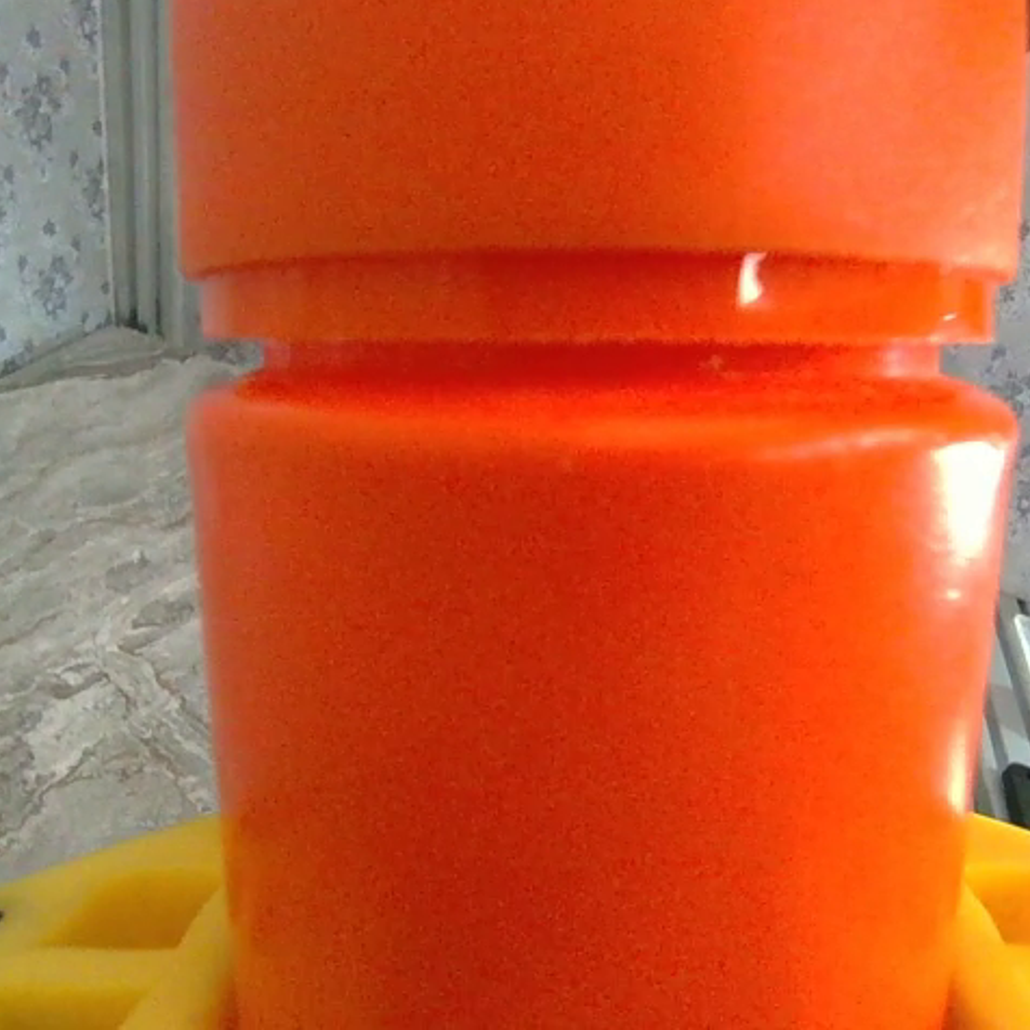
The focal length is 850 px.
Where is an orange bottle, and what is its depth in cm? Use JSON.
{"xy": [602, 490], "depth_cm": 4.4}
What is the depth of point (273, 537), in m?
0.049
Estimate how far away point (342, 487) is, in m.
0.046
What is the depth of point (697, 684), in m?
0.046
